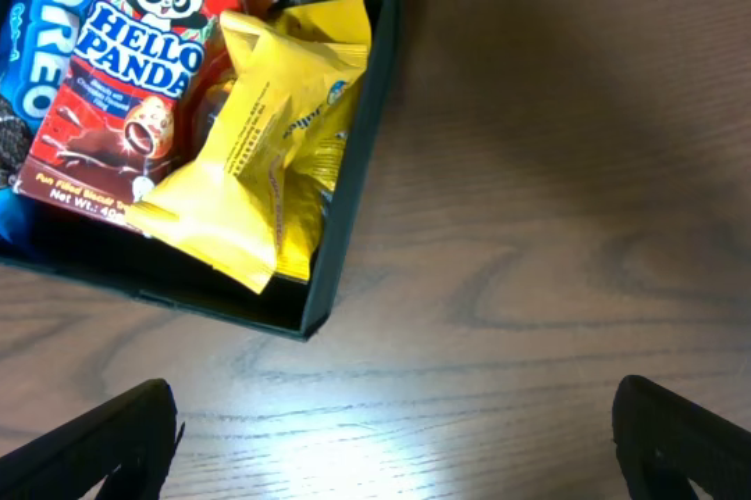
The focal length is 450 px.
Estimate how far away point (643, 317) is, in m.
0.283
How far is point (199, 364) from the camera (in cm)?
28.1
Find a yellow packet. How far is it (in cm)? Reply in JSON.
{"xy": [210, 210], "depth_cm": 18.7}
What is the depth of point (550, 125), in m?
0.287
